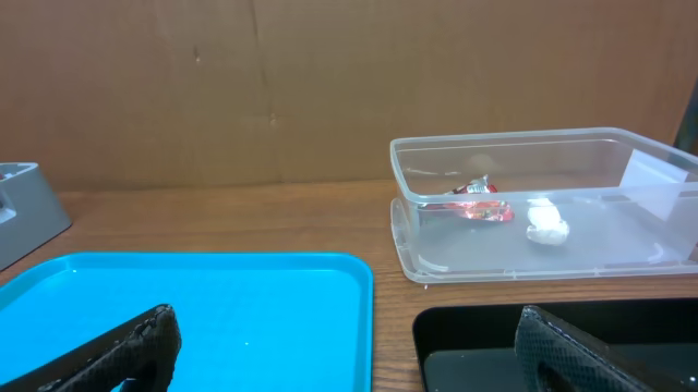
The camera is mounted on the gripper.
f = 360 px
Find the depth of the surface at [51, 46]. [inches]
22.1 in
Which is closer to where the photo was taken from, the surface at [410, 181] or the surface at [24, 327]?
The surface at [24, 327]
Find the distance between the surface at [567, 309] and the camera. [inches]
11.1 in
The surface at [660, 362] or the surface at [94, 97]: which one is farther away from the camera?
The surface at [94, 97]
